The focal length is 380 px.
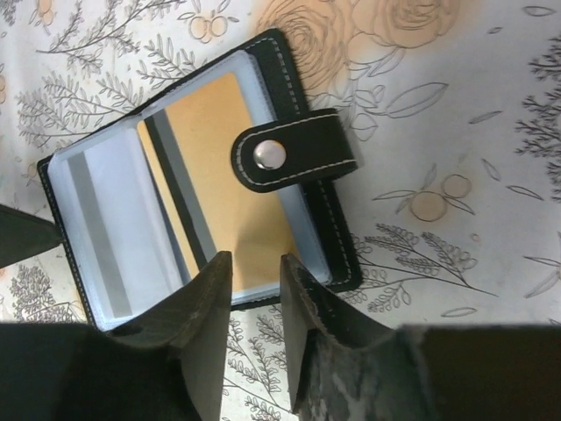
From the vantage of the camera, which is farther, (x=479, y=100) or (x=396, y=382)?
(x=479, y=100)

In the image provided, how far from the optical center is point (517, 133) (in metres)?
0.122

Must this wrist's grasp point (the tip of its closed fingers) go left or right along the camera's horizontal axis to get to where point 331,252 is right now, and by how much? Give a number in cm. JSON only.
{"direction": "right", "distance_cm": 2.9}

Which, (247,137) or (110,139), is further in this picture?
(110,139)

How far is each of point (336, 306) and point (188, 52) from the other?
13.2cm

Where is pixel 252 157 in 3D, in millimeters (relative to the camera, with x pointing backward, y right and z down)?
(-128, -10, -18)

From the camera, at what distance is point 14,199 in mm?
233

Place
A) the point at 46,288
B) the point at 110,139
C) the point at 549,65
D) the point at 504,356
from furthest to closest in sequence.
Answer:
the point at 46,288 > the point at 110,139 > the point at 549,65 > the point at 504,356

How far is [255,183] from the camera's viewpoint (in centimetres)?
12.9

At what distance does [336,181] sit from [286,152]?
27 millimetres

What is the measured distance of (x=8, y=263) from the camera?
192 mm

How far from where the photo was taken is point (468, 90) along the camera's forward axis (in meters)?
0.126

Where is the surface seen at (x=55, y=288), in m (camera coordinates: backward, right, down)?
(-0.227, -0.141, 0.048)

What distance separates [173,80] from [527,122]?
139mm

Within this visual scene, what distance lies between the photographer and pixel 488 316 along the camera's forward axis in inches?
5.19

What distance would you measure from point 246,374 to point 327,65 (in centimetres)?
13.9

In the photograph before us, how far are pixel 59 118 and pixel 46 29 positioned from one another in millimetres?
49

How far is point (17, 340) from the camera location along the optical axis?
0.103 ft

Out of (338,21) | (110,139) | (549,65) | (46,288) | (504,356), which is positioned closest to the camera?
(504,356)

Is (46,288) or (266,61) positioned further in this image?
(46,288)

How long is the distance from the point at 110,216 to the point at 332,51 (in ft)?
0.420

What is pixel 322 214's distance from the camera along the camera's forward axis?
0.473 ft

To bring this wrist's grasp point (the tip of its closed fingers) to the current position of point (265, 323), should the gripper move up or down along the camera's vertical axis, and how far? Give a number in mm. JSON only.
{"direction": "down", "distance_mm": 30}

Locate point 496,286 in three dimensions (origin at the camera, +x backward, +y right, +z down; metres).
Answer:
(-0.130, 0.072, 0.025)

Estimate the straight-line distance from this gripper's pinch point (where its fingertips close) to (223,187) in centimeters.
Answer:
3.4

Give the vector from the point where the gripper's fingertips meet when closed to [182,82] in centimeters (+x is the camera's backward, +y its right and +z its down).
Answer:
(-1.4, -3.3, -7.6)

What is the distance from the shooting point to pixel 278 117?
0.144 meters
